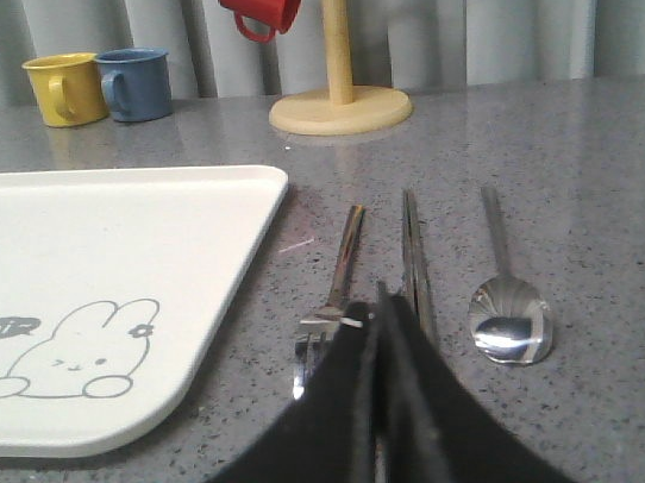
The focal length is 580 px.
- Would the gripper have to move left or right to meet the tray at pixel (123, 233)?
- Left
- Side of the fork at pixel (331, 299) with respect to the end effector: left or right?
- Left
- to reach the spoon at pixel (506, 305) do the jaws go right?
- Yes
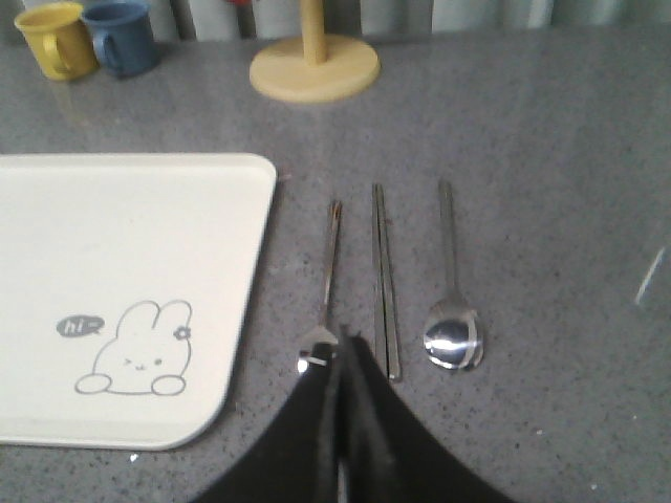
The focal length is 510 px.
- Would the gripper have to move left or right to meet the spoon at pixel (451, 314)?
- Right
- Side of the chopsticks at pixel (384, 277) with respect to the end effector: left or right?
- Right
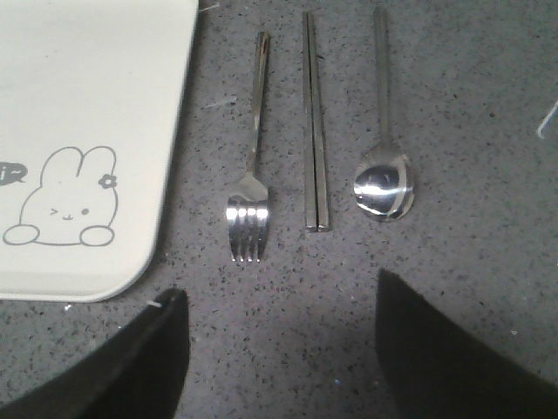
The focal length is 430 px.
- Would the gripper have to move left or right to meet the fork at pixel (251, 180)?
- Left
